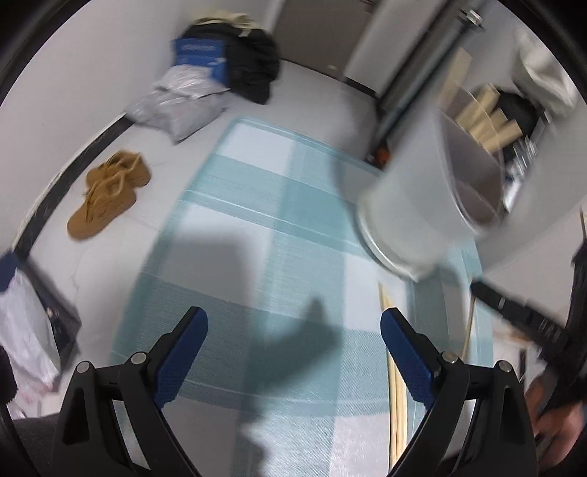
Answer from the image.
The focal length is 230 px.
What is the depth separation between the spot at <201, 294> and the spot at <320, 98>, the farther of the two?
121.7 cm, approximately.
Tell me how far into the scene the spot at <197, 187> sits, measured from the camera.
18.9 cm or so.
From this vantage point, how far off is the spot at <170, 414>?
Around 10.3 cm.
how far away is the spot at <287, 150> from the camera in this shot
The camera is 25.7 cm from the spot at <287, 150>.
